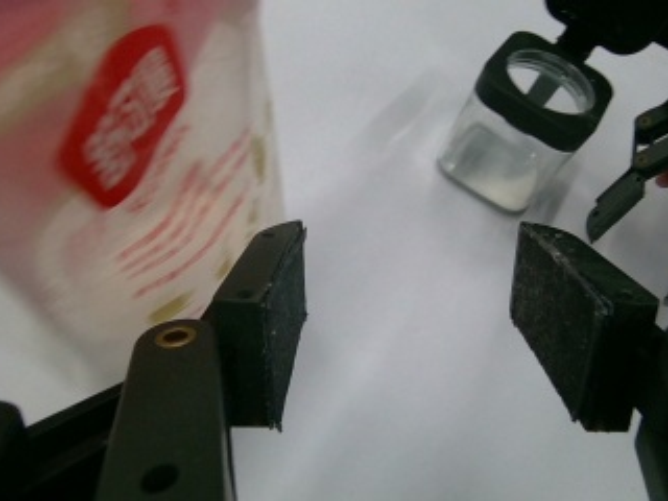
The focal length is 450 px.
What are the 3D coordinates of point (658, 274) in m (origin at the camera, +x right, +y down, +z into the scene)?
(0.234, 0.017, 0.309)

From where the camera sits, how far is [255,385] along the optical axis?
77mm

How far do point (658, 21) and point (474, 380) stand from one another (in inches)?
9.16

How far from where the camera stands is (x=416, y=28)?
397 mm

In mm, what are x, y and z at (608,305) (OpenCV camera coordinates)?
(43, 9, 68)

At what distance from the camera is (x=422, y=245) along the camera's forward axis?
285 millimetres

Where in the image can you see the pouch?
[101,157]

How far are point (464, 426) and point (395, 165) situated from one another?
0.570ft

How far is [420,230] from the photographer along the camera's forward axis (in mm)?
290

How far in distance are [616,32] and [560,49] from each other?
0.032m

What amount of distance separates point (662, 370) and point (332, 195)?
0.240 m

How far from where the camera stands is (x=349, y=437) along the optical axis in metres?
0.221

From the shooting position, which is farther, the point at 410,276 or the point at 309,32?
the point at 309,32

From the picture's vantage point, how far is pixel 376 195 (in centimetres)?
29.8

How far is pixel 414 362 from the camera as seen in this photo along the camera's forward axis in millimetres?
245

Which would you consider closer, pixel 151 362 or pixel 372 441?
pixel 151 362

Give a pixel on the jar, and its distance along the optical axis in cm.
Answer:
[522,134], 25.5 cm

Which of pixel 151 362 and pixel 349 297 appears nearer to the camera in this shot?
pixel 151 362

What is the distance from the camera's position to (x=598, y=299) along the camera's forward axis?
0.230 ft
